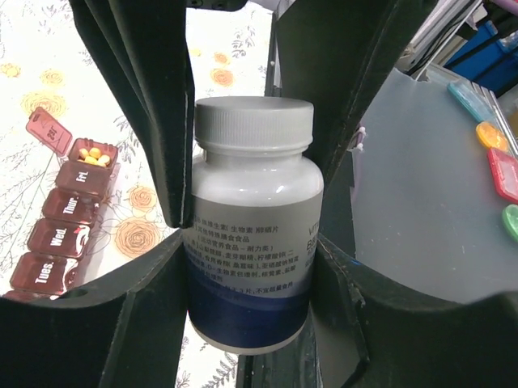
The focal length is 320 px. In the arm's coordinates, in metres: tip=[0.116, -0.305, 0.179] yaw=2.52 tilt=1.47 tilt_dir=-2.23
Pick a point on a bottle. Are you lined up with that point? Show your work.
Bottle: pixel (251, 240)
Where the gripper would land if lowered straight down: (249, 235)
Offset right in the picture ~ -0.017 m
Offset up in the picture ~ -0.026 m
Picture right, in the arm's axes = (cos(yaw), sin(yaw)) = (cos(2.52), sin(2.52)) = (-0.813, 0.582)
Picture up, in the arm's axes = (-sin(yaw), cos(yaw)) = (-0.582, -0.813)
Move = offset right * picture right + offset up * picture up = -0.017 * (-0.813, 0.582) + (-0.026) * (-0.582, -0.813) = (0.029, 0.011) m
New position = tip + move = (0.116, -0.305) + (0.029, 0.011) = (0.145, -0.294) m
Distance to move = sqrt(0.029**2 + 0.011**2) = 0.031 m
Lined up (within 0.02 m)? 0.031 >= 0.02, so no
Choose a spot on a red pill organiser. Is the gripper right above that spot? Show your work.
Red pill organiser: pixel (45, 272)
Where the gripper would land if lowered straight down: (249, 235)
Offset right in the picture ~ -0.110 m
Offset up in the picture ~ 0.013 m (as if seen from straight overhead; perspective puts the point's pixel below the landing spot)
Picture right, in the arm's axes = (cos(yaw), sin(yaw)) = (cos(2.52), sin(2.52)) = (-0.813, 0.582)
Picture up, in the arm's axes = (-sin(yaw), cos(yaw)) = (-0.582, -0.813)
Move = offset right * picture right + offset up * picture up = -0.110 * (-0.813, 0.582) + 0.013 * (-0.582, -0.813) = (0.082, -0.075) m
New position = tip + move = (0.116, -0.305) + (0.082, -0.075) = (0.198, -0.380) m
Distance to move = sqrt(0.082**2 + (-0.075)**2) = 0.111 m
Lined up (within 0.02 m)? 0.111 >= 0.02, so no
